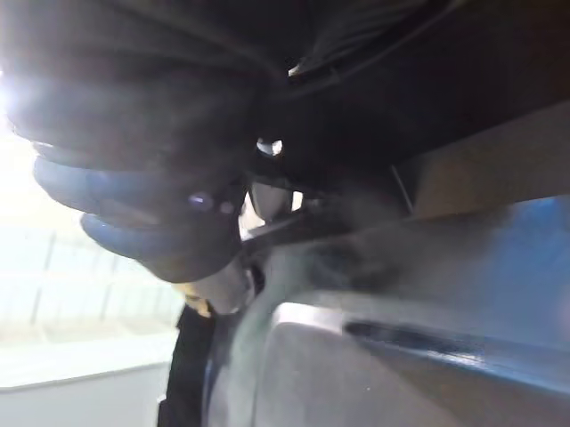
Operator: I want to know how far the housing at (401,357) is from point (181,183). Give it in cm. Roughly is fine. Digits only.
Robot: 7
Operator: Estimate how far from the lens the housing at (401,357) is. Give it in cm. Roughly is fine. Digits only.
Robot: 7
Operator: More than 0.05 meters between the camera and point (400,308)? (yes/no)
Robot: Yes.
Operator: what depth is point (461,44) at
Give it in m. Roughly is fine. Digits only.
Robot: 0.06
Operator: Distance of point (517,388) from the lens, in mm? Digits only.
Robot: 51
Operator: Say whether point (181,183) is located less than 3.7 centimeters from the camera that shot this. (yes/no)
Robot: No.
